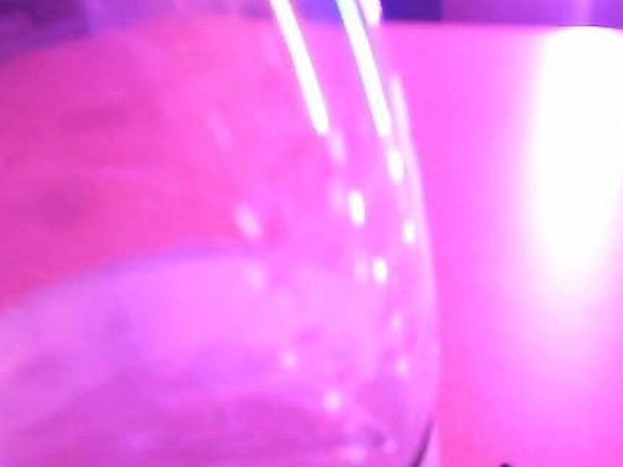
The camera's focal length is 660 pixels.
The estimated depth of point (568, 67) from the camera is 56.5 centimetres.
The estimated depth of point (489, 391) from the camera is 24.9 centimetres.
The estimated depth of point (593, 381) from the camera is 24.7 centimetres.
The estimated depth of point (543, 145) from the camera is 43.4 centimetres.
